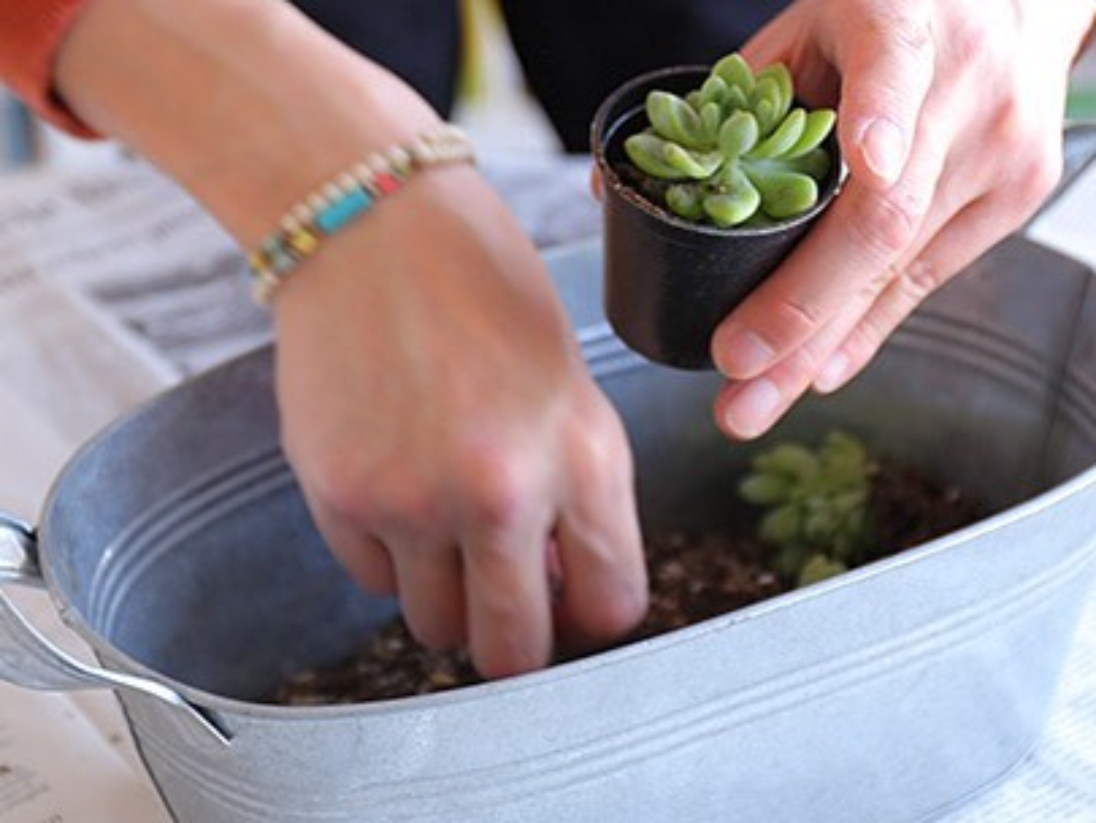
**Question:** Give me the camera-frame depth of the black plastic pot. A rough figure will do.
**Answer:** Approx. 66cm.

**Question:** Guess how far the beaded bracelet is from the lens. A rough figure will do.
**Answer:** Approx. 70cm.

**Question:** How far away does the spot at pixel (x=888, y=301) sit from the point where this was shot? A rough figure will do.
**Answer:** Approx. 71cm.

